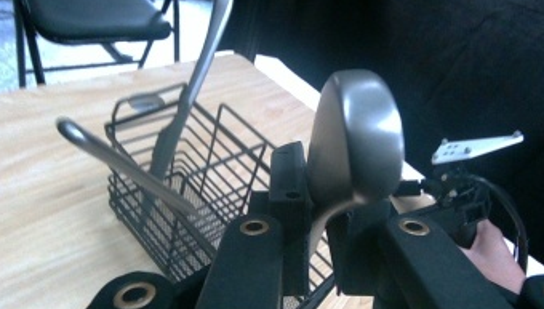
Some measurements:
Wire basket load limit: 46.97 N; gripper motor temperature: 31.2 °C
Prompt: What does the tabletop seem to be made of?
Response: Wood

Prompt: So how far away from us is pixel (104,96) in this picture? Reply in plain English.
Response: Maybe 19.0 inches.

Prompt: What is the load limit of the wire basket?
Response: 46.97 N

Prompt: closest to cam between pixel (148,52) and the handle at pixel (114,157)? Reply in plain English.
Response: The handle at pixel (114,157) is closest.

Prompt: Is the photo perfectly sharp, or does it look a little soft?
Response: A little soft and blurry

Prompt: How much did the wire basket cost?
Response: Can't tell from the photo

